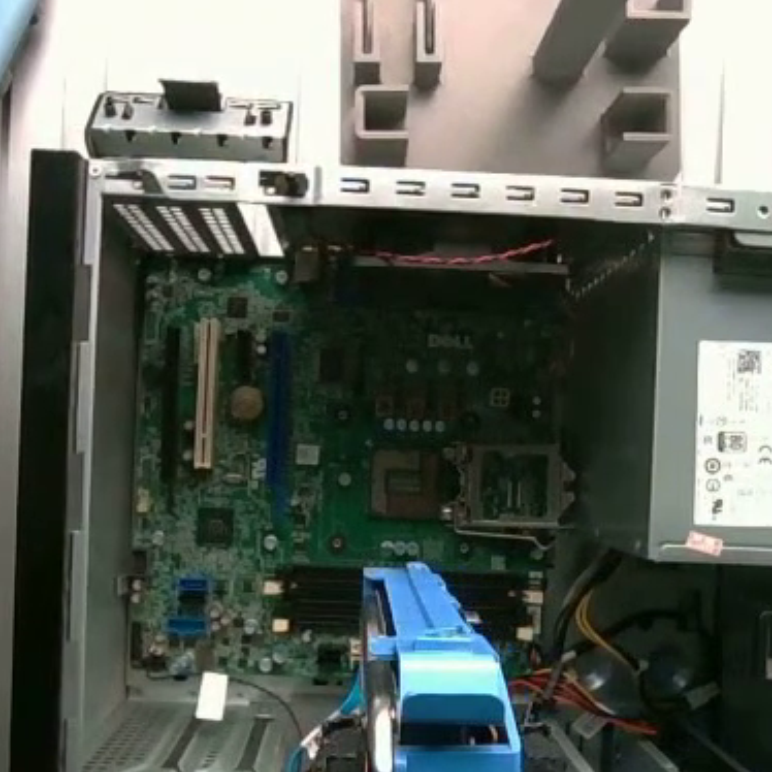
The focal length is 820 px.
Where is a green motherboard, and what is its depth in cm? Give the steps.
Pixel: (345, 424)
Endpoints: (134, 465), (567, 486)
Size in pixels = sqrt((567 - 134)**2 + (486 - 465)**2) = 434 px
Physical size ~ 24.9 cm
Depth = focal length * physical size / size in pixels = 820 * 24.9 / 434 = 47.0 cm
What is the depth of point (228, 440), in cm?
47.7
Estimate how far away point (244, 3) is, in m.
0.494
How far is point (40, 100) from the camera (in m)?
0.491
